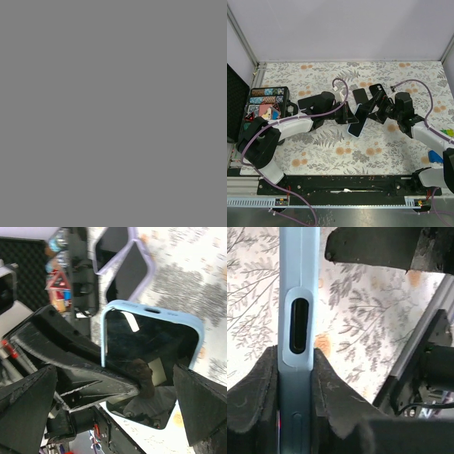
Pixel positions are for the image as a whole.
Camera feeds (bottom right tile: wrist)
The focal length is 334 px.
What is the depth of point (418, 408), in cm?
46.3
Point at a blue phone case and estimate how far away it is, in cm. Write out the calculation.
Pixel: (297, 240)
Opposite edges: (278, 322), (316, 323)
Apparent span = √((316 - 278)² + (323 - 322)²) = 38 px
Physical span ≈ 1.2 cm
Distance = focal length × physical span / apparent span = 334 × 1.2 / 38 = 10.5 cm
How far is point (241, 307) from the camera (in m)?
0.26
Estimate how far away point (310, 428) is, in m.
0.11
